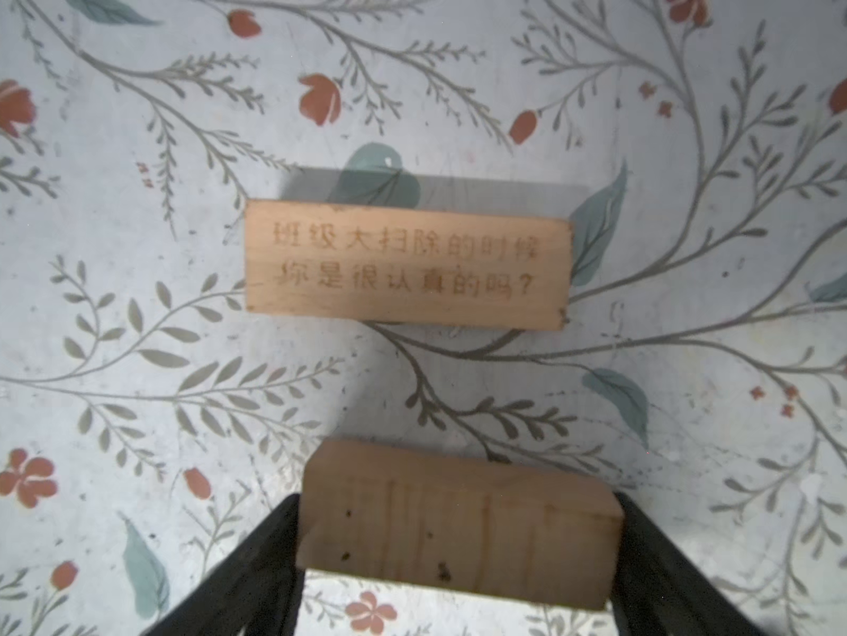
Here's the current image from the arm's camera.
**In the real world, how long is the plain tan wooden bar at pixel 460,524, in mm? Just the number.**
73

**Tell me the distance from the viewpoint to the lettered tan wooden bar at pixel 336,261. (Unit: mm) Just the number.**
82

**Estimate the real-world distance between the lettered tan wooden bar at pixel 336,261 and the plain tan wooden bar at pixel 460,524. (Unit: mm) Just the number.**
63

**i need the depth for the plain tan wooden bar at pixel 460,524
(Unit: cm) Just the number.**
8.2

